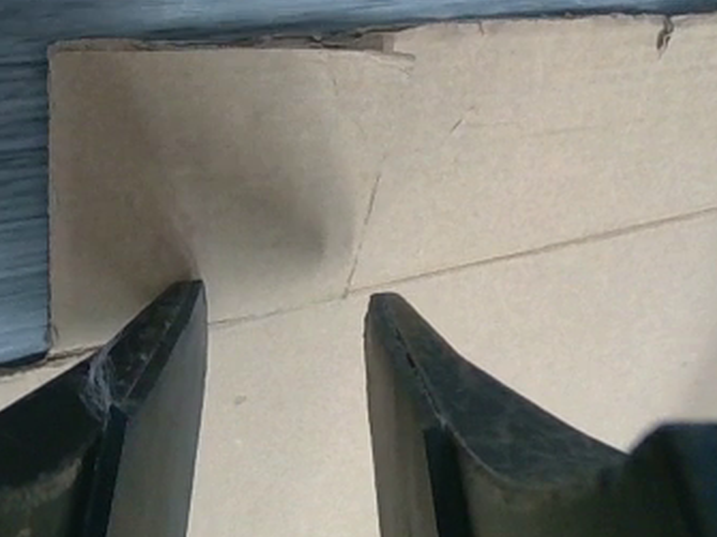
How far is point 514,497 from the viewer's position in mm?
54

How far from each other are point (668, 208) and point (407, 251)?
0.083m

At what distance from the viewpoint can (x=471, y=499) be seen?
66 millimetres

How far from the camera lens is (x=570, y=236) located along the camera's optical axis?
206mm

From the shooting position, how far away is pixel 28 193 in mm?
124

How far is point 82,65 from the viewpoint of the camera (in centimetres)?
11.6

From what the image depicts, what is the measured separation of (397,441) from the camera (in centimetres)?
10.8

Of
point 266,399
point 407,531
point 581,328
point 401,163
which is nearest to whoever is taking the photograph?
point 407,531

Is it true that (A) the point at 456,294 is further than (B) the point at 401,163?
Yes

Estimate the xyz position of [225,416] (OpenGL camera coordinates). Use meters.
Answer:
(-0.028, -0.031, -0.180)

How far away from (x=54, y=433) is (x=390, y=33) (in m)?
0.090

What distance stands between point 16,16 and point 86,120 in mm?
19

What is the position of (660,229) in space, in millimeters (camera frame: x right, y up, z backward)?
(79, 11, -226)

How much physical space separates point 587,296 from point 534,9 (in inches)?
3.72

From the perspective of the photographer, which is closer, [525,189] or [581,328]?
[525,189]

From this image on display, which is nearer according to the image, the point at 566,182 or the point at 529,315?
the point at 566,182

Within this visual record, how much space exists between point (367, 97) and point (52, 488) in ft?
0.330

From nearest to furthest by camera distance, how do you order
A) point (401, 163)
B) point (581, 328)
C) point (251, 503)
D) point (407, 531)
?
1. point (407, 531)
2. point (401, 163)
3. point (251, 503)
4. point (581, 328)

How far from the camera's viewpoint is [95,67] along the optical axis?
117 millimetres

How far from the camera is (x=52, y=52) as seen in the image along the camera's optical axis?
113mm

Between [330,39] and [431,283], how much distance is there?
0.070m

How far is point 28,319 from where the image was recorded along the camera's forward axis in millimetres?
139

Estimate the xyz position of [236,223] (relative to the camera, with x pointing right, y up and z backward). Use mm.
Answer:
(-22, 8, -148)
